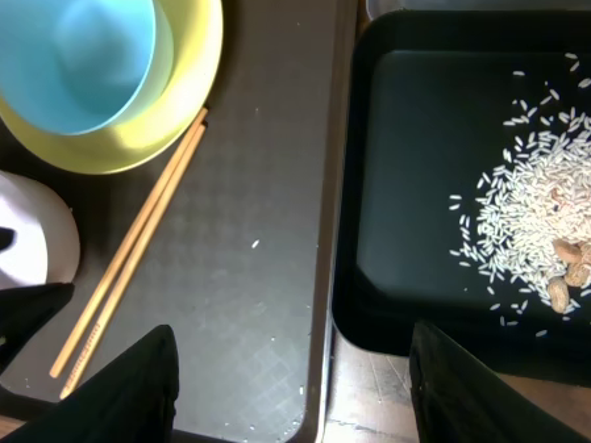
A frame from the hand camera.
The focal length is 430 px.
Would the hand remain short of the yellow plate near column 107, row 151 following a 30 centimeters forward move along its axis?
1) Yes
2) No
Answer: 2
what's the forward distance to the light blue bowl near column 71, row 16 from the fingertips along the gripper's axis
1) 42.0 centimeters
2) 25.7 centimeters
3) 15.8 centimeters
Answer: 2
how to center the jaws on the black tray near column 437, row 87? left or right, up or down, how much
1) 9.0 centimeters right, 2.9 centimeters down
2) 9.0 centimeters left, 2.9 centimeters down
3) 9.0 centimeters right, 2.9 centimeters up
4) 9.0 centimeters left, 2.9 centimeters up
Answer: 3
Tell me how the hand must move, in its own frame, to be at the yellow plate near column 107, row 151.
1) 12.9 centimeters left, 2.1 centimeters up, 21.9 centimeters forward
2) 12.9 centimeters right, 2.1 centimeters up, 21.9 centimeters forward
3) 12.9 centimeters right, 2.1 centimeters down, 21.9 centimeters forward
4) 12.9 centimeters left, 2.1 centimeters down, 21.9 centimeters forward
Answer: 4
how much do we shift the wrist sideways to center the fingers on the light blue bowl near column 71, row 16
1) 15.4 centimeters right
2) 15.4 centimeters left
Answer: 2
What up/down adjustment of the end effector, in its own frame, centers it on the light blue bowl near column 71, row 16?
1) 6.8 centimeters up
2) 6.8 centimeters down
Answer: 1
